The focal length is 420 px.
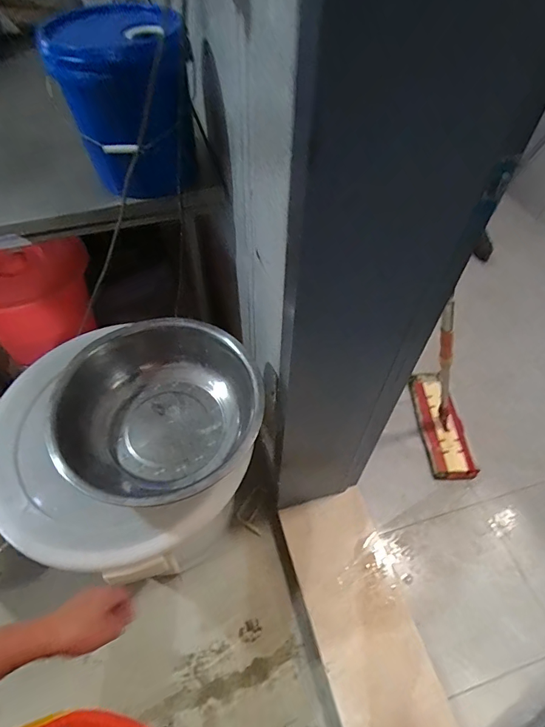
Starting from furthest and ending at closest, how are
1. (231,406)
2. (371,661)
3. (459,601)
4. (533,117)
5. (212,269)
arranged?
(212,269), (459,601), (371,661), (231,406), (533,117)

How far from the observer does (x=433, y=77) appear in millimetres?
392

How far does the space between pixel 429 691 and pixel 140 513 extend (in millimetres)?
778

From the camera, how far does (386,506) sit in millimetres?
1279

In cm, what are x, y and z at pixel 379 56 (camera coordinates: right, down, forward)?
(9.2, -26.3, 35.9)

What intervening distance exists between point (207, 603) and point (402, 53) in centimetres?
120.9

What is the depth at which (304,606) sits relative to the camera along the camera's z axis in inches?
43.54

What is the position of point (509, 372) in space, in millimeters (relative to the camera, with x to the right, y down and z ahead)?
(881, 33, 1563)

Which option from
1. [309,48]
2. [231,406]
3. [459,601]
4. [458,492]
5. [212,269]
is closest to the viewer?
[309,48]

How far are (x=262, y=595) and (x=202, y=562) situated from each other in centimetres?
18.4

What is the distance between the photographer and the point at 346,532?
3.857ft

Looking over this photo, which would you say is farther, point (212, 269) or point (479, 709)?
point (212, 269)

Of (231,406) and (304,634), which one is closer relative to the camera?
(231,406)

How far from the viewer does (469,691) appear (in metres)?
1.024

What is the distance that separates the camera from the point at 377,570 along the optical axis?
1118 mm

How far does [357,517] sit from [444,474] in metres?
0.321

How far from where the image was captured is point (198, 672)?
40.91 inches

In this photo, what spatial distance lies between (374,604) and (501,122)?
42.27 inches

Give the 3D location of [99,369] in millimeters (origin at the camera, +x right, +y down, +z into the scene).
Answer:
(-341, 11, 831)

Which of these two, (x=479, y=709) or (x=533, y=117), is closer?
(x=533, y=117)

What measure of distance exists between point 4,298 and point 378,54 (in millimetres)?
1168

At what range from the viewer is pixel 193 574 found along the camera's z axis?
3.737ft

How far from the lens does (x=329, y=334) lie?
63.7 centimetres
